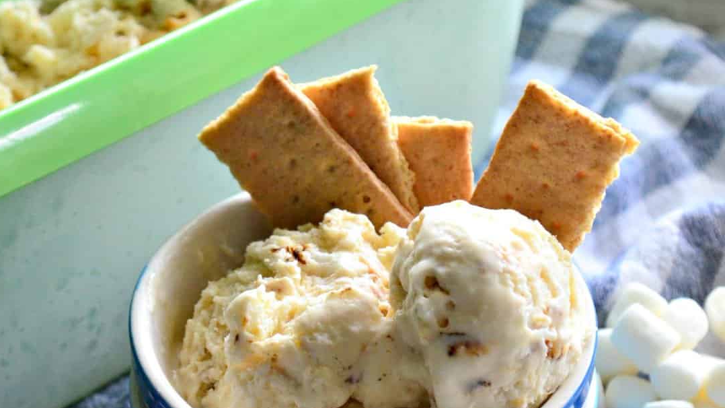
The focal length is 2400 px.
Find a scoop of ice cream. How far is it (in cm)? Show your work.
Location: (298, 334)
Edge pixels: (196, 406), (401, 236)
Span in pixels = √((401 − 196)² + (406 − 236)²) = 266 px
Real span ≈ 6.6 cm
Depth = focal length × real span / span in pixels = 2400 × 6.6 / 266 = 59.5 cm
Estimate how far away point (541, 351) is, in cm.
58.5
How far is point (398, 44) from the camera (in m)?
0.751
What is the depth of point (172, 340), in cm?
63.6
